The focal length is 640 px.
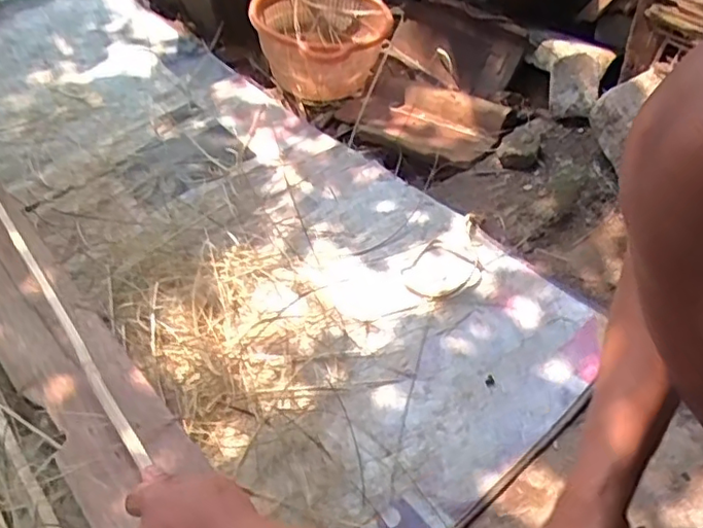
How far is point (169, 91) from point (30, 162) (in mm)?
278

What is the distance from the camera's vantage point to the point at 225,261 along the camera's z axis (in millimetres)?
882

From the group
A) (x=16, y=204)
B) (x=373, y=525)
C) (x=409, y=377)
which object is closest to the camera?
(x=373, y=525)

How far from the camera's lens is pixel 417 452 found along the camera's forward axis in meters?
0.67

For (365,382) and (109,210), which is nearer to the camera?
(365,382)

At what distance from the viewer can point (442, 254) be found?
2.805 feet

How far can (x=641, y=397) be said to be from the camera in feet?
1.34

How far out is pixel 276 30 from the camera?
1224mm

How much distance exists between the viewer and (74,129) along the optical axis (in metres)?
1.17

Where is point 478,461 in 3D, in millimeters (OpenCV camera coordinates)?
(129, 201, 655)

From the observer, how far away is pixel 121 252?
95.9cm

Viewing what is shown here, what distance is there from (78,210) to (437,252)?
1.877 feet

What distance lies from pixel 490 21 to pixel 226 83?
0.51 metres

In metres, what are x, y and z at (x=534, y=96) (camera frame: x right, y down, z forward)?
(0.317, -0.290, 1.097)

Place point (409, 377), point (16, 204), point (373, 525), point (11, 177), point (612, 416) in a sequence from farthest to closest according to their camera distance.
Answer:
point (11, 177), point (16, 204), point (409, 377), point (373, 525), point (612, 416)

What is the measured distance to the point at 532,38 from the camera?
3.647 ft

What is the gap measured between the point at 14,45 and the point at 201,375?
3.172ft

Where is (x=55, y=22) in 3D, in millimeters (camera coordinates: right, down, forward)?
(-621, -508, 1375)

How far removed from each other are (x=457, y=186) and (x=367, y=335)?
0.32 meters

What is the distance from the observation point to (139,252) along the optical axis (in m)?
0.95

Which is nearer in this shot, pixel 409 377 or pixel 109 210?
pixel 409 377

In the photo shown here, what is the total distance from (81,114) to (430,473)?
0.92 metres

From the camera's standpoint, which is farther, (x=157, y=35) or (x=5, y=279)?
(x=157, y=35)
